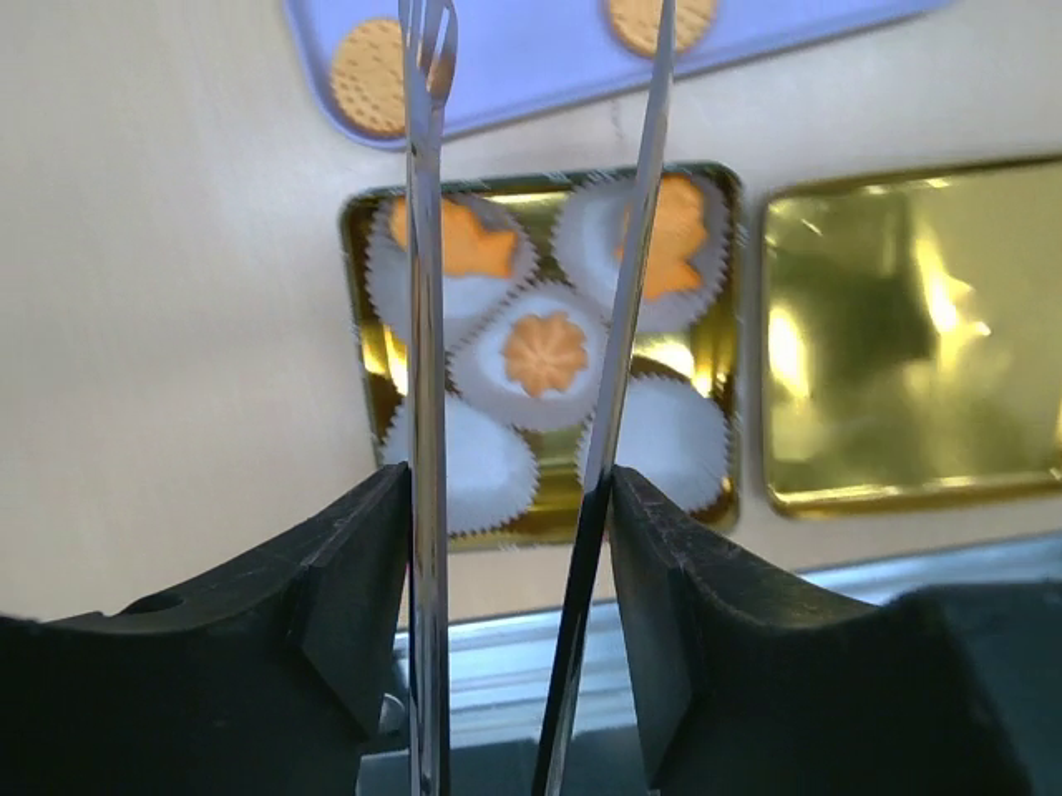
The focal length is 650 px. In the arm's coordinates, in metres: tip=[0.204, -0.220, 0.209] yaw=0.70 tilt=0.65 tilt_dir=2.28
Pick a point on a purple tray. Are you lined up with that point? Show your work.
Purple tray: pixel (515, 58)
Going straight down, the gripper lands at: (524, 355)
Error right in the picture ≈ -0.003 m
Error up in the picture ≈ 0.136 m
Picture right, in the arm's axes = (cos(yaw), sin(yaw)) = (cos(0.70), sin(0.70)) = (0.765, 0.644)
Picture up, in the arm's axes = (-sin(yaw), cos(yaw)) = (-0.644, 0.765)
Move = error right * picture right + error up * picture up = -0.003 * (0.765, 0.644) + 0.136 * (-0.644, 0.765) = (-0.090, 0.102) m
Goal = tip + move = (0.204, -0.220) + (-0.090, 0.102) = (0.114, -0.118) m
Distance to move = sqrt((-0.090)^2 + 0.102^2) = 0.136 m
Lined up (within 0.02 m)? 0.136 >= 0.02, so no
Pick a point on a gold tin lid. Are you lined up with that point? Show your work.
Gold tin lid: pixel (905, 332)
Going straight down, the gripper lands at: (524, 355)
Error right in the picture ≈ 0.195 m
Error up in the picture ≈ 0.008 m
Picture right, in the arm's axes = (cos(yaw), sin(yaw)) = (cos(0.70), sin(0.70)) = (0.765, 0.644)
Picture up, in the arm's axes = (-sin(yaw), cos(yaw)) = (-0.644, 0.765)
Move = error right * picture right + error up * picture up = 0.195 * (0.765, 0.644) + 0.008 * (-0.644, 0.765) = (0.144, 0.132) m
Goal = tip + move = (0.204, -0.220) + (0.144, 0.132) = (0.348, -0.088) m
Distance to move = sqrt(0.144^2 + 0.132^2) = 0.195 m
Lined up (within 0.02 m)? 0.195 >= 0.02, so no
